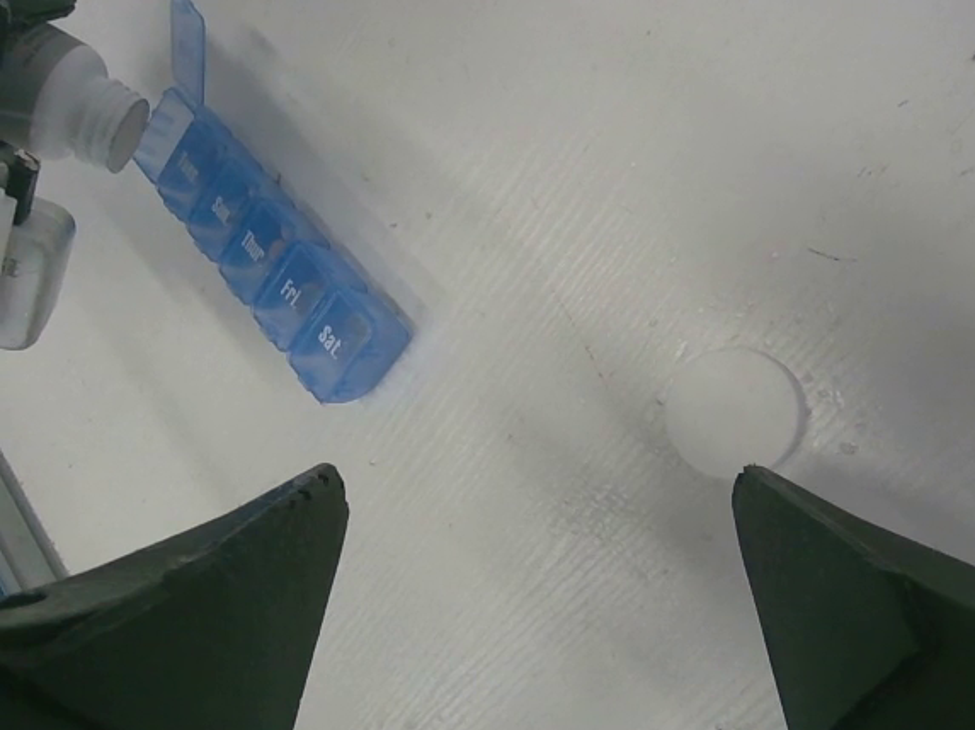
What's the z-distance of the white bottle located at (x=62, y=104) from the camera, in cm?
Close to 25.2 centimetres.
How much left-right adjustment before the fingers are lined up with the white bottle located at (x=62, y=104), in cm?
18.6 centimetres to the left or so.
